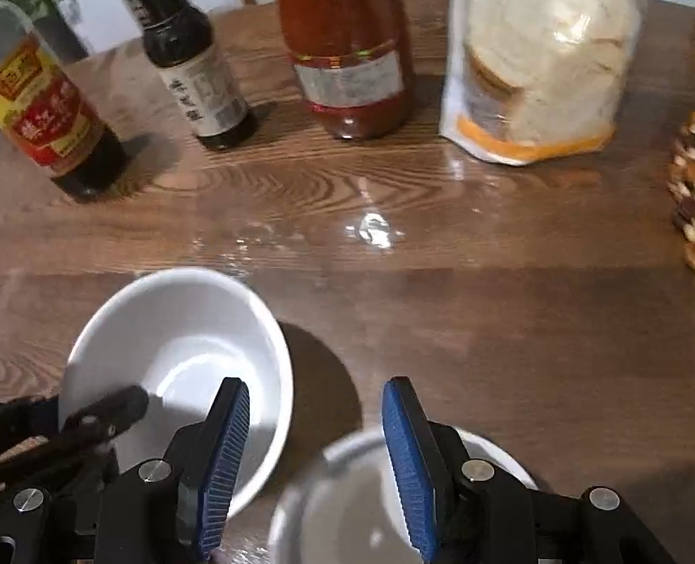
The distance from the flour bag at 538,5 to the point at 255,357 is 0.212 metres.
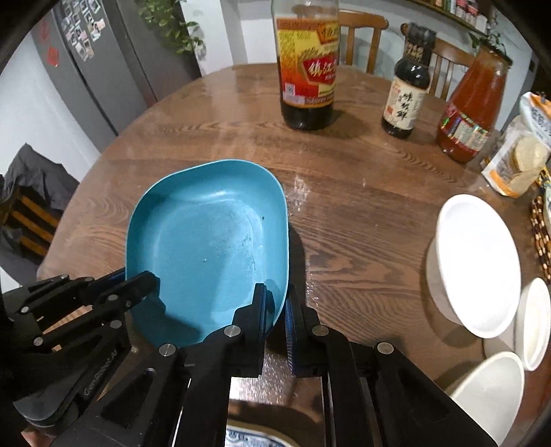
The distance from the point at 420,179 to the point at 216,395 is 0.257 metres.
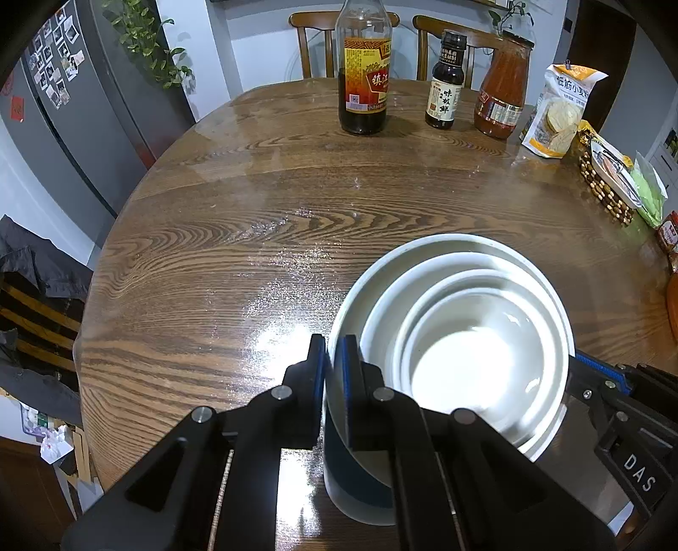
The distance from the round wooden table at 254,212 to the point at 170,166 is 0.215 metres.
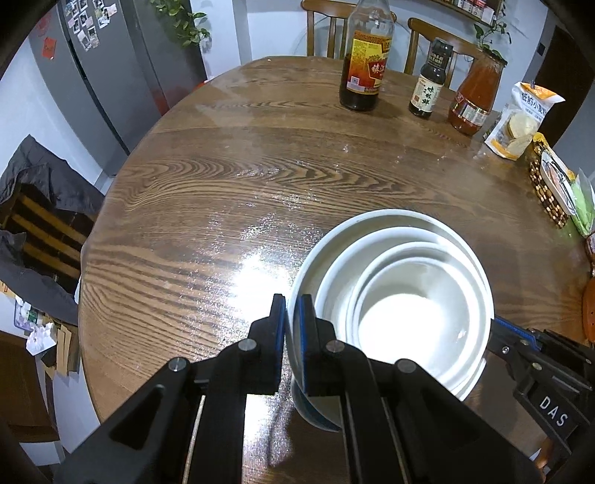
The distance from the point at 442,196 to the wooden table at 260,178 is 0.230 metres.
